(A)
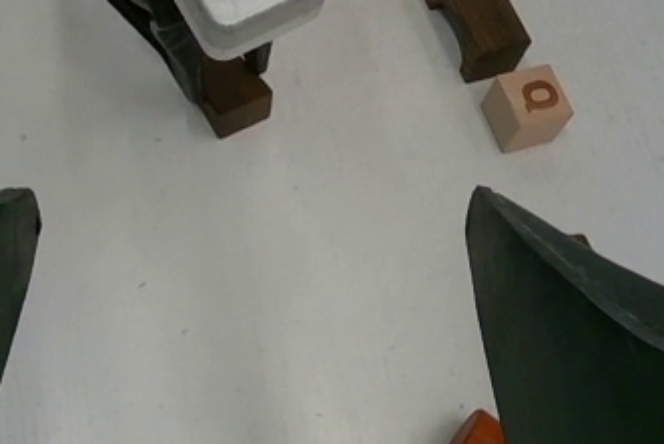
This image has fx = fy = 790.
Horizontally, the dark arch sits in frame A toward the right.
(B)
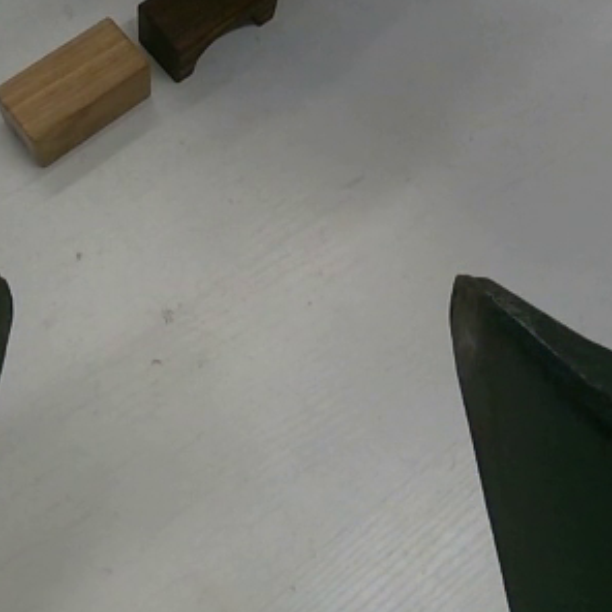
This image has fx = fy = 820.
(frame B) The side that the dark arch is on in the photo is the left.
